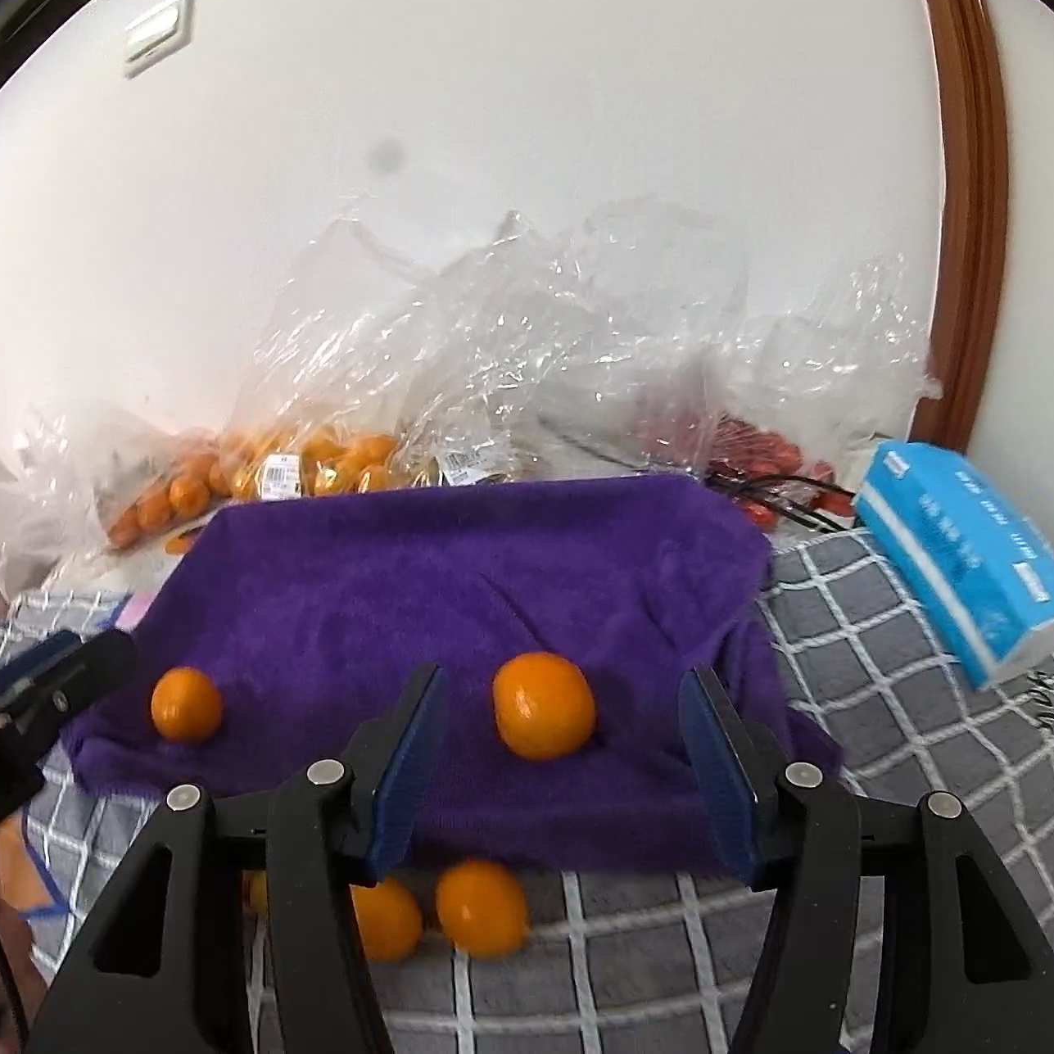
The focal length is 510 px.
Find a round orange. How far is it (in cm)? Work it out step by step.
Pixel: (544, 700)
Opposite edges: (535, 652), (553, 758)
Apparent size = √((553 − 535)² + (758 − 652)²) = 108 px
Physical size ≈ 4.2 cm
Depth = focal length × physical size ÷ apparent size = 510 × 4.2 ÷ 108 = 19.8 cm
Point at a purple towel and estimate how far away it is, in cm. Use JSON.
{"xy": [307, 608], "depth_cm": 26.9}
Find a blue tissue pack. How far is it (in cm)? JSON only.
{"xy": [985, 575], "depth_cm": 18.7}
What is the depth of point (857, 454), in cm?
35.7
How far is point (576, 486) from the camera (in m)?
0.302
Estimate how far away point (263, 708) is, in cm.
21.4
